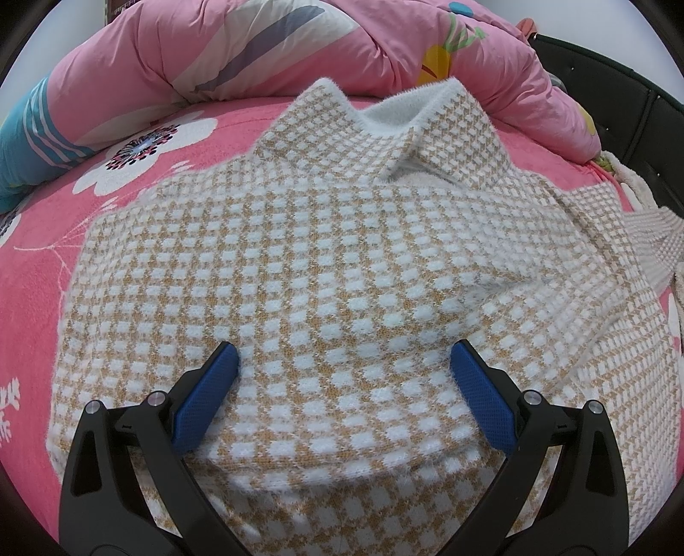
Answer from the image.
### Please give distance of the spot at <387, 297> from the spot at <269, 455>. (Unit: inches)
3.2 inches

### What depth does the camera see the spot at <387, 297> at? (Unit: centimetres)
11.3 centimetres

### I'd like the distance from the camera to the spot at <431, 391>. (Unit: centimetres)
9.3 centimetres

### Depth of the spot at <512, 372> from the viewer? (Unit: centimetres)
9.3 centimetres

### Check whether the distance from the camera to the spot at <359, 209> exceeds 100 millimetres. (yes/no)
yes

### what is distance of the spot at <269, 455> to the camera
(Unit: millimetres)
72 millimetres

